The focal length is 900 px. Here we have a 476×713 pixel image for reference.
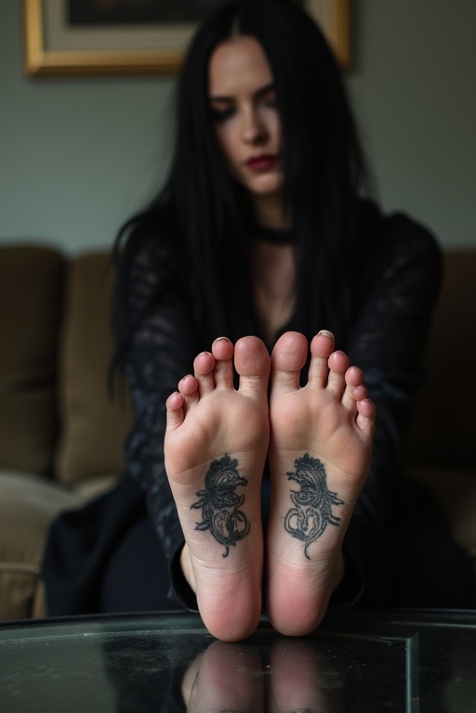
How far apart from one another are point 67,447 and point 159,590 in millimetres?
787

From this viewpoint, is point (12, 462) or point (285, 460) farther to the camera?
point (12, 462)

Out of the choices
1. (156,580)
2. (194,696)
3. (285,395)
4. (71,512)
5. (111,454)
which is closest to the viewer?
(194,696)

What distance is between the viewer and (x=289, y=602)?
0.74 metres

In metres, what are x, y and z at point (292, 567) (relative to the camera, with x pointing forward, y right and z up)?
(0.77, 0.05, -0.18)

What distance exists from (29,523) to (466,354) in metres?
0.86

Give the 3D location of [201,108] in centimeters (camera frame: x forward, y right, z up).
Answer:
(125, -5, 35)

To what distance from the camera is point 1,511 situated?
124 centimetres

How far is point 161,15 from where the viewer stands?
1922mm

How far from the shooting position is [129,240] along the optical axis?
51.3 inches

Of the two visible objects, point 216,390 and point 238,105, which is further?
point 238,105

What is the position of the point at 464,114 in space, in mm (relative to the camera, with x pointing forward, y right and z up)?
(1944, 487, 521)

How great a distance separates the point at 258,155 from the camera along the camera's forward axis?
1.23 meters

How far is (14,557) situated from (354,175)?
73cm

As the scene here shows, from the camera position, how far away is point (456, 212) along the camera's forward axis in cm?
198

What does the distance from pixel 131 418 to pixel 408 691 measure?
3.69ft

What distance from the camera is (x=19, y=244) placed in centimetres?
190

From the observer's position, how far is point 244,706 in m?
0.58

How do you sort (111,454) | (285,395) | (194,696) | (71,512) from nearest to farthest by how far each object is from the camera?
(194,696) → (285,395) → (71,512) → (111,454)

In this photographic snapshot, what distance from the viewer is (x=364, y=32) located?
1.93 metres

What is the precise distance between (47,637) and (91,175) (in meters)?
1.41

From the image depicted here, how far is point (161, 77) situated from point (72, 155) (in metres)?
0.26

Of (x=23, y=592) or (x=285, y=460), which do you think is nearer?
(x=285, y=460)
